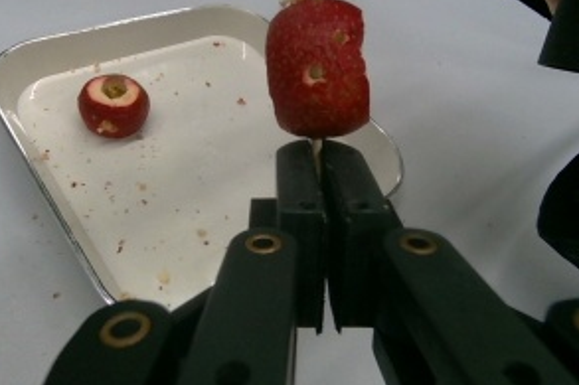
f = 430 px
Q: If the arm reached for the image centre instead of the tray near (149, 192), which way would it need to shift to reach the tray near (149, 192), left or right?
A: Left.
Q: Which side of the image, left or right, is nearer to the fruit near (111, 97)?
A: Left.
